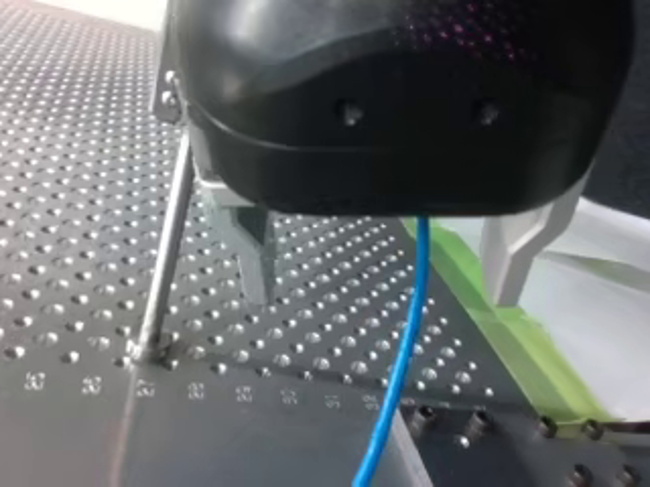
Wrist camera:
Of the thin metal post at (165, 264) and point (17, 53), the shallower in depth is the thin metal post at (165, 264).
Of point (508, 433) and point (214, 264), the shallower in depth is point (508, 433).
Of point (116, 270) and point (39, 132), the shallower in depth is point (116, 270).
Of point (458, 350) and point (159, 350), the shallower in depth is point (159, 350).
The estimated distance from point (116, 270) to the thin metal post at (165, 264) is 3in.
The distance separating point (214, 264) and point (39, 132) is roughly 7in.
